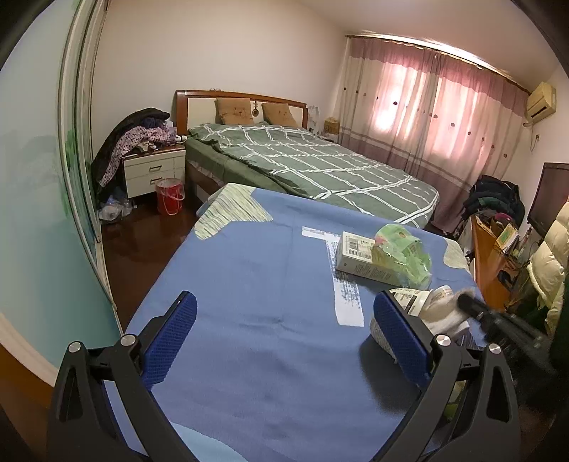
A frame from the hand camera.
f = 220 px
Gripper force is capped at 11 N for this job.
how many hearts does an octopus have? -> An octopus has three hearts.
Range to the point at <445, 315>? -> 0.17 m
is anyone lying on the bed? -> No, nobody's on it.
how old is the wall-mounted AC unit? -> Can't tell its age from a photo.
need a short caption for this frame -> Gripper over a cluttered blue surface in a bedroom
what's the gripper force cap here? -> 11 N
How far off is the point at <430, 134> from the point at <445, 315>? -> 3.18 m
